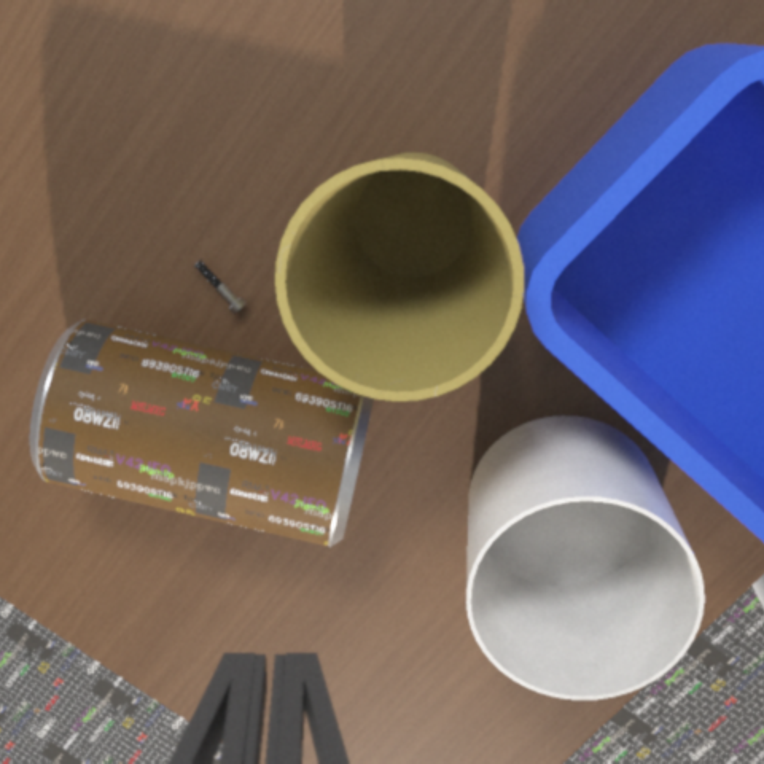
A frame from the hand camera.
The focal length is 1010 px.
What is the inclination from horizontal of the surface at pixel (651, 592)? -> 89°
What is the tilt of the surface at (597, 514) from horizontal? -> 0°
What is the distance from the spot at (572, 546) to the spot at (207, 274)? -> 19.2 cm
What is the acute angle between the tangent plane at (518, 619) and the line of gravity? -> 1°
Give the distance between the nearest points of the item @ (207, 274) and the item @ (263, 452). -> 1.6 cm
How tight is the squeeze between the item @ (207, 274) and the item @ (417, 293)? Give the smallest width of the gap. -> 4.9 cm
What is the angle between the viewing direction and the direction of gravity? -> 20°
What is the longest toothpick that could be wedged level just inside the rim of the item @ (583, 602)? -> 7.9 cm
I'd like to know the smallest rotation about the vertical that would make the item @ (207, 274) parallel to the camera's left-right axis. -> 48°
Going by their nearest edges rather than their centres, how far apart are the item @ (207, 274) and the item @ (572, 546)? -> 11.8 cm
